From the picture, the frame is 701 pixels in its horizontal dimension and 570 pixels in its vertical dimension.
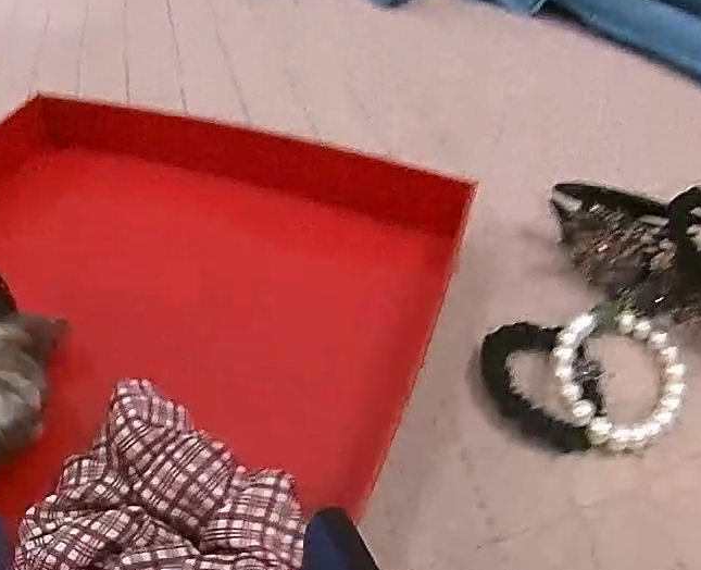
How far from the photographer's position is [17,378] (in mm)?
194

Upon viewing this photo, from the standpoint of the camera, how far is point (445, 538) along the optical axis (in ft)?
0.665

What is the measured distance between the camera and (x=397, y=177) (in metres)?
0.293

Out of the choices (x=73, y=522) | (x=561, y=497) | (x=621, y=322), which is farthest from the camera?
(x=621, y=322)

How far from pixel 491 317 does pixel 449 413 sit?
5.5 centimetres

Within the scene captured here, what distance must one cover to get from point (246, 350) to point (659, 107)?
13.90 inches

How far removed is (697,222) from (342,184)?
0.534ft

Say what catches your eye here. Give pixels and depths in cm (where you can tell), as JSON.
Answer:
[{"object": "red tray", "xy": [252, 161], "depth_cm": 31.1}, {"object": "pearl bracelet", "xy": [622, 379]}, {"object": "black hair tie", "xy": [524, 379]}, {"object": "red plaid scrunchie", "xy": [165, 542], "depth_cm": 16.2}]

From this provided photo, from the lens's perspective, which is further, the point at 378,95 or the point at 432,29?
the point at 432,29

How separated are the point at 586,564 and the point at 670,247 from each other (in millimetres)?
132

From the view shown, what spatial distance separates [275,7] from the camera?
19.77 inches

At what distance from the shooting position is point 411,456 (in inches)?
8.86

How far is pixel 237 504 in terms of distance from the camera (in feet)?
0.560

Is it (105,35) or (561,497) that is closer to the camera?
(561,497)

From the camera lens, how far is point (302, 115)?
1.244ft

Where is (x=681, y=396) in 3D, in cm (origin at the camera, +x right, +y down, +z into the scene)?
(14.3, 4.1, 25.4)

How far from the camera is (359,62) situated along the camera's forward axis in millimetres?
435

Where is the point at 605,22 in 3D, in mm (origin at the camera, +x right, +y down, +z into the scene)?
(229, -219, 509)
